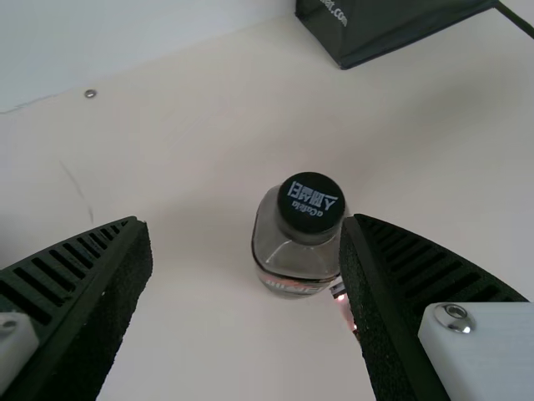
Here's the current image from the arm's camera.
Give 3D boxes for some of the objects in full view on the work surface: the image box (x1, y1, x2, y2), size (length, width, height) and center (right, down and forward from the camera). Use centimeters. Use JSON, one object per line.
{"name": "clear plastic bottle", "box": [252, 172, 346, 297], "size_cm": [5.5, 5.4, 16.8], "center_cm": [1.8, 4.3, 25.2]}

